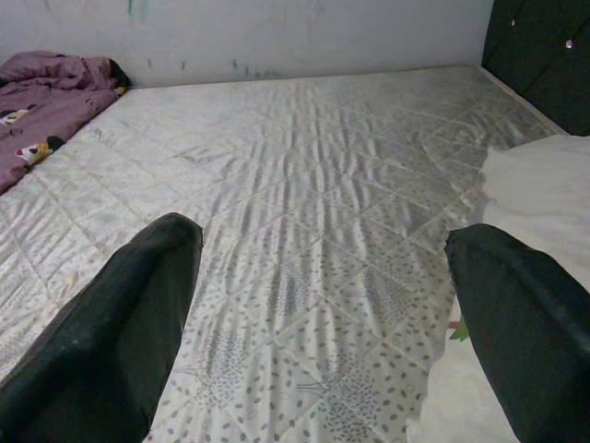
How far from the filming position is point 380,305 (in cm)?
51.7

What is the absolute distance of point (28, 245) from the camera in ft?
2.27

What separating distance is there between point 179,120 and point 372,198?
652 mm

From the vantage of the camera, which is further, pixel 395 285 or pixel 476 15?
pixel 476 15

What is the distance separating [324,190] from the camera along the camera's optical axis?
0.75 metres

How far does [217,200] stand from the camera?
29.36 inches

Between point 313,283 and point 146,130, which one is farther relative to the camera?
point 146,130

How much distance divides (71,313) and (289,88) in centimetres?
123.2

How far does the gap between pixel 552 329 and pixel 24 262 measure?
0.79 metres

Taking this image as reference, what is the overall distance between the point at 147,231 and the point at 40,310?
60.7 cm

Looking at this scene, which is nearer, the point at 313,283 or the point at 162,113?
the point at 313,283

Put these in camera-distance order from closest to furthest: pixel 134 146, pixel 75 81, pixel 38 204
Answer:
pixel 38 204 → pixel 134 146 → pixel 75 81

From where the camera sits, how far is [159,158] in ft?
2.98

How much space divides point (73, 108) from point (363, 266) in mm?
1046

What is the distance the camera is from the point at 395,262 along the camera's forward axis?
58.0 cm

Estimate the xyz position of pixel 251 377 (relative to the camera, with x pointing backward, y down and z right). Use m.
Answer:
(-0.448, 0.187, -0.051)

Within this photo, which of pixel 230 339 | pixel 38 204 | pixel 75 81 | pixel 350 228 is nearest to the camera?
pixel 230 339

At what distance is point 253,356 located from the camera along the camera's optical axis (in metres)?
0.47

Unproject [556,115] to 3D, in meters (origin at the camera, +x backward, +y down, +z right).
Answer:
(-0.879, -0.247, 0.616)

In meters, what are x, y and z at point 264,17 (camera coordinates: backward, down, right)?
(-1.204, -0.656, -0.097)

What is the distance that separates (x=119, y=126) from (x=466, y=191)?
934 millimetres

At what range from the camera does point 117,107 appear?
1199mm

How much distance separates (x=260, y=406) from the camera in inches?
16.55
